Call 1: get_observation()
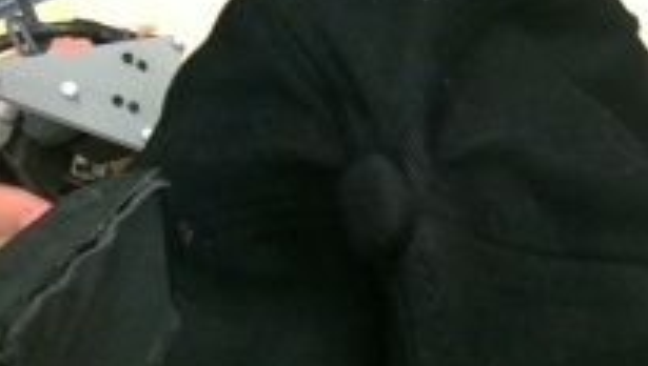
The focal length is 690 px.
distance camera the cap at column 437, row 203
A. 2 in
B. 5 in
B.
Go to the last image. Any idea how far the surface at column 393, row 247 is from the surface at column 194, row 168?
2 in
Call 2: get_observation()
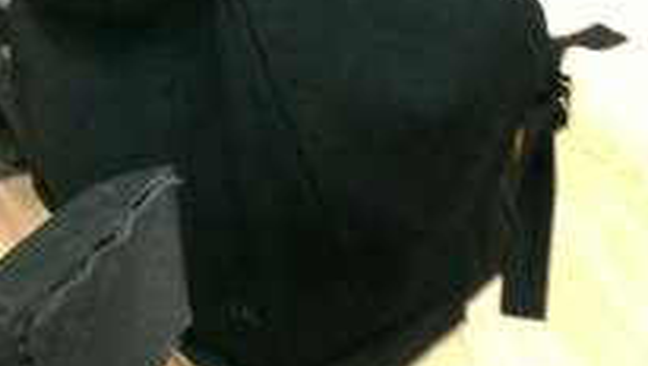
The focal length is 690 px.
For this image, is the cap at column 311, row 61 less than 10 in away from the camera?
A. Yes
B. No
A.
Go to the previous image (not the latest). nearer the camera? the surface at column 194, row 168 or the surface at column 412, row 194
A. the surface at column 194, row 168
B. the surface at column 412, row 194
B.
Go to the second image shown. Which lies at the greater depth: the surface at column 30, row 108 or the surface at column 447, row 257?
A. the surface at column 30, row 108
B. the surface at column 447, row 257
A.
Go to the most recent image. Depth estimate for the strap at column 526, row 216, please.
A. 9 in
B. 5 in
A.
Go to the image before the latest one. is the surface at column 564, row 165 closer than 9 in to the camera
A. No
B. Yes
B.
